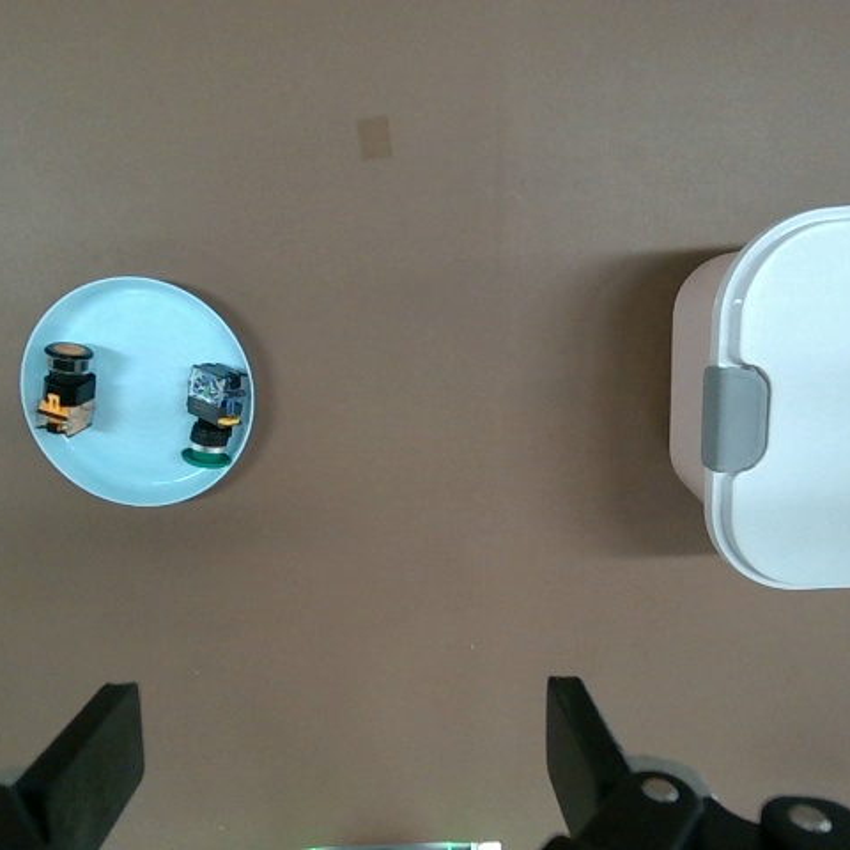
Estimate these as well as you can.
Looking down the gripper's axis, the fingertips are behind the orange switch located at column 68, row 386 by 0.365 m.
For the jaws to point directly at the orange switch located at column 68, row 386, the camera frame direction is up.
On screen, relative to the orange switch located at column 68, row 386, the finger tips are lower.
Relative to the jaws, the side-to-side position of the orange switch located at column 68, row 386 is 0.238 m left.
